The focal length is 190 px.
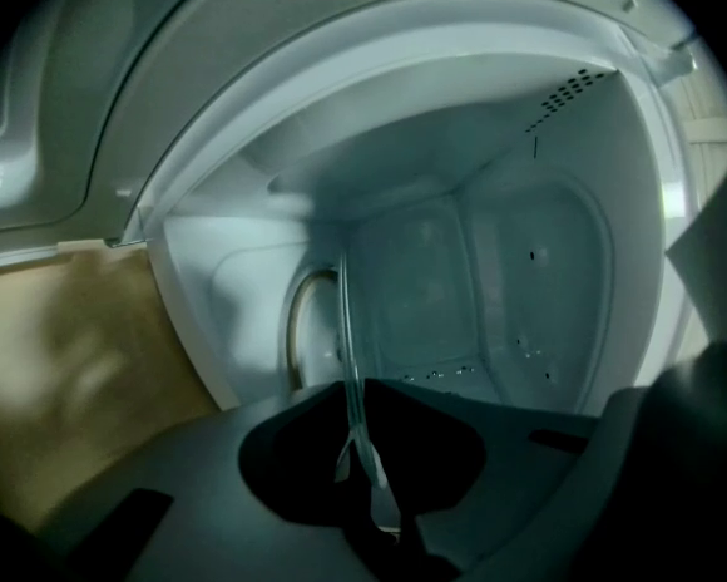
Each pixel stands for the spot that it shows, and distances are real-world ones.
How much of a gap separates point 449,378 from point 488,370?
0.204ft

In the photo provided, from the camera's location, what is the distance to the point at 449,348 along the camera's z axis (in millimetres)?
298

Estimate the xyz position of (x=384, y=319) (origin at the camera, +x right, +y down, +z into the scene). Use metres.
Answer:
(0.033, 0.046, 0.303)

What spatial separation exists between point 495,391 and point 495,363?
4.1 centimetres

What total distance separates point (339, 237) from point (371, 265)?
0.070m

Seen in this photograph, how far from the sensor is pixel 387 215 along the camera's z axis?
26.8 centimetres

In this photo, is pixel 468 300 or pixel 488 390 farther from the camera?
pixel 468 300

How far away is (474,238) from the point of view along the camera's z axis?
0.231 metres

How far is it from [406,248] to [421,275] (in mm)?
47

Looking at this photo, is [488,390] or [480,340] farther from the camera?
[480,340]

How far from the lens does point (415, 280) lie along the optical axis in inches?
11.37

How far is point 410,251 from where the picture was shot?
0.282m

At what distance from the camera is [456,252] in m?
0.267

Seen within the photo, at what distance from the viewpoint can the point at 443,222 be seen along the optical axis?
0.263 m

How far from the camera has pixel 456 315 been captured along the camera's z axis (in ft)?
0.940

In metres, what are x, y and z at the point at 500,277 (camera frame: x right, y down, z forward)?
(0.165, -0.015, 0.201)

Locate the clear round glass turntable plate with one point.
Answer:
[350, 354]
